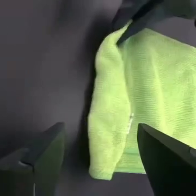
- Sideways move to line up with the towel near (172, 92), please.
- It comes to 3.3 in to the right.
- Would a 7 in advance of the TCP along its approach vector fall short of the towel near (172, 92)? Write 1 for yes and 0 for no.
- 0
